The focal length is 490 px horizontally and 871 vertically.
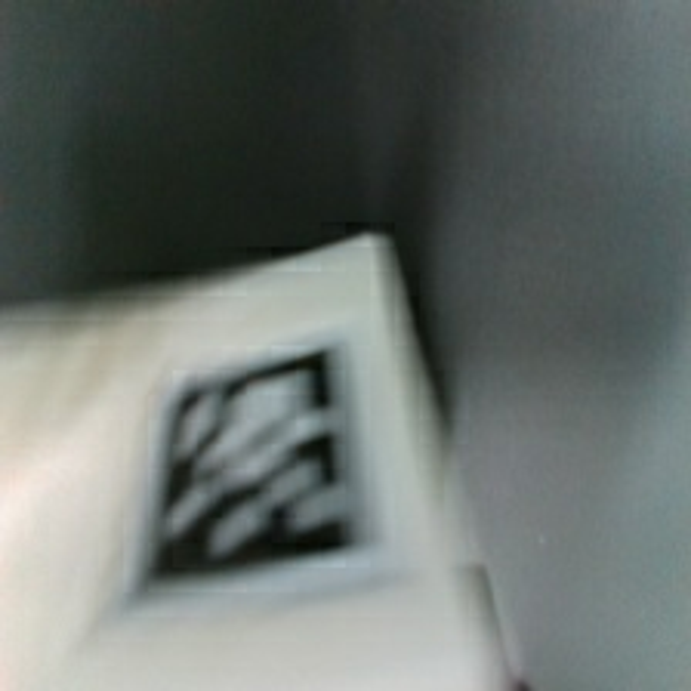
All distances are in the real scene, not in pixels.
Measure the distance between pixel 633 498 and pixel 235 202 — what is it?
0.08 metres

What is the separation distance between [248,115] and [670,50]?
6.1 centimetres

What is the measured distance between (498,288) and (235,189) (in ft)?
0.14

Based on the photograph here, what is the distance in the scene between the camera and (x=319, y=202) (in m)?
0.07

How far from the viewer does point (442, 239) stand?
2.94 inches

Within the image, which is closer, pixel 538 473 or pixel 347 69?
pixel 347 69

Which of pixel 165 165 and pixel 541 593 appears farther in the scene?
pixel 541 593

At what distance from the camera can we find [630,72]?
0.231 feet

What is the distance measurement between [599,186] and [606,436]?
28 mm

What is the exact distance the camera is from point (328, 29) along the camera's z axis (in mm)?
66

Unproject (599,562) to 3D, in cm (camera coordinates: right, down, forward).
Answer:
(4.9, 2.5, 9.6)

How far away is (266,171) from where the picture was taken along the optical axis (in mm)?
71

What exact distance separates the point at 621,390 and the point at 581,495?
13 millimetres

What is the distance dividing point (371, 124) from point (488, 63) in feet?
0.06

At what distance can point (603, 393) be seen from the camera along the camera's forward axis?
85mm

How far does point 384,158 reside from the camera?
7.1 cm

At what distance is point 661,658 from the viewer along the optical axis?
4.19 inches

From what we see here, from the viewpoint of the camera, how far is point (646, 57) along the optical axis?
7.0 cm

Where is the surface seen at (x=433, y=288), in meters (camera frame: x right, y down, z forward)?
(0.013, -0.005, 0.076)

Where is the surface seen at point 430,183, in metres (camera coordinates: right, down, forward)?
(0.012, -0.013, 0.073)
